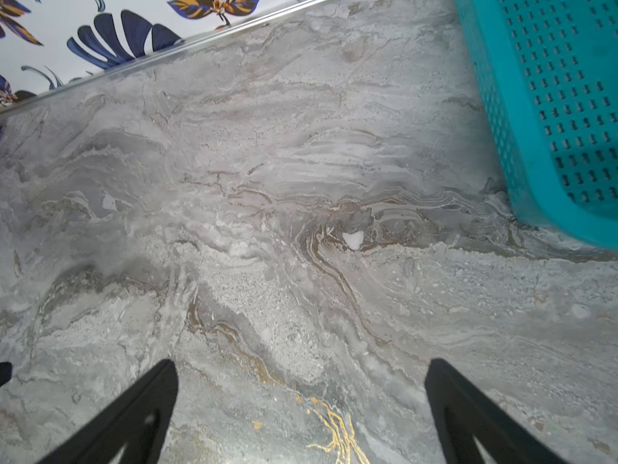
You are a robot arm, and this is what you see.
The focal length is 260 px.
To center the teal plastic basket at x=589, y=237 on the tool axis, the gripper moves 135 mm right and 29 mm up.
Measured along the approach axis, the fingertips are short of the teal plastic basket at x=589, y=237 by 47 mm.
